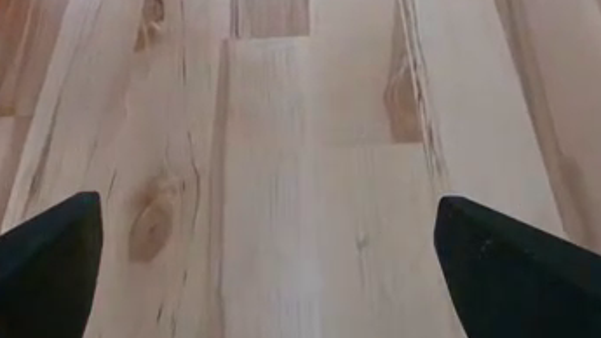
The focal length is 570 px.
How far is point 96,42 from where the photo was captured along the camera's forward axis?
0.277 meters

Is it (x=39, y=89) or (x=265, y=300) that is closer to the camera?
(x=265, y=300)

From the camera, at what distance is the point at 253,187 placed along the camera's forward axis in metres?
0.232

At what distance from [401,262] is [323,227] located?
0.102 feet

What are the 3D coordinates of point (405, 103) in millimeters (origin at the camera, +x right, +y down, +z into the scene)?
(44, -29, 252)

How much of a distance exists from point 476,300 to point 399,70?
6.90 inches

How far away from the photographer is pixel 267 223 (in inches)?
8.81

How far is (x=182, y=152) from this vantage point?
0.242m

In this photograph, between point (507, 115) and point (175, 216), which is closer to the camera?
point (175, 216)

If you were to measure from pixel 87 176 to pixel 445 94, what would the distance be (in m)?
0.159

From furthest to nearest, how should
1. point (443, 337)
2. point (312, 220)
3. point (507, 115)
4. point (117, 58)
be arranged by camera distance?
1. point (117, 58)
2. point (507, 115)
3. point (312, 220)
4. point (443, 337)

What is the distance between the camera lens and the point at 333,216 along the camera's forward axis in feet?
0.738

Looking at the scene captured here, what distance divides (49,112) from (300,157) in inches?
4.81

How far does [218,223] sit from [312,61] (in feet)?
0.301

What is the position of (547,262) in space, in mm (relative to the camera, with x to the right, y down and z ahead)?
(33, 13, 83)

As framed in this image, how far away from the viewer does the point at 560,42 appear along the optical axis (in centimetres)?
26.7

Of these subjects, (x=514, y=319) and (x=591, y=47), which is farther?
(x=591, y=47)

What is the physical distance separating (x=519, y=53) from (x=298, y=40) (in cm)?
9.9

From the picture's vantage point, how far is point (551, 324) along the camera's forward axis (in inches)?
3.25

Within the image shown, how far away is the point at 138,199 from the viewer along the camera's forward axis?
0.755ft

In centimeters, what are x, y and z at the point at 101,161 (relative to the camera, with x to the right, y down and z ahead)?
(-8.8, -0.3, 24.0)

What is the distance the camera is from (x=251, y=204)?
22.8 centimetres

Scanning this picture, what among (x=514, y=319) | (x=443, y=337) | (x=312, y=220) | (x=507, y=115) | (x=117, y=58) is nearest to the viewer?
(x=514, y=319)
